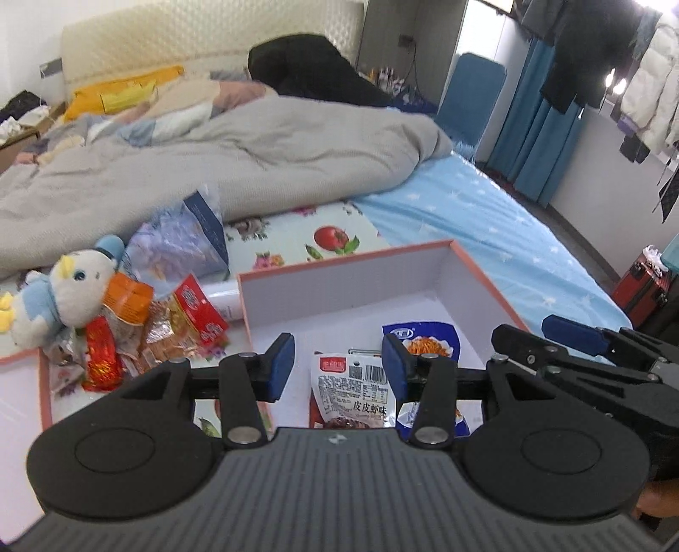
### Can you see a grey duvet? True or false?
True

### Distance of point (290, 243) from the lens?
58.8 centimetres

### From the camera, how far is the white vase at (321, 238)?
Not found

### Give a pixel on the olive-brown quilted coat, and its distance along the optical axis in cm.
Not in view

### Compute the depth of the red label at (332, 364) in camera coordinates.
38.2 centimetres

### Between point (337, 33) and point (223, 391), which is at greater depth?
Point (337, 33)

